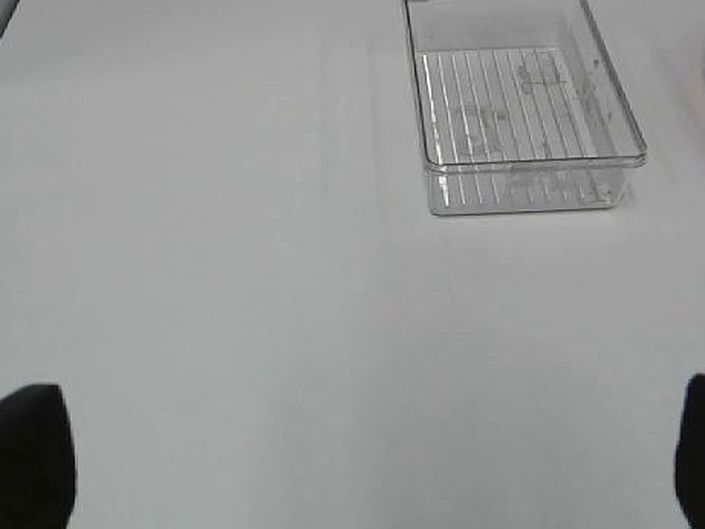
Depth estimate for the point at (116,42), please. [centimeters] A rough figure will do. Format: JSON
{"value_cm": 60}
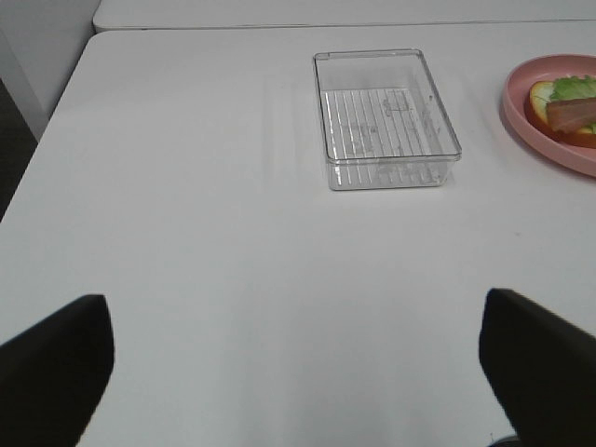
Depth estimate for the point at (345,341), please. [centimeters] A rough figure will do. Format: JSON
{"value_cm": 37}
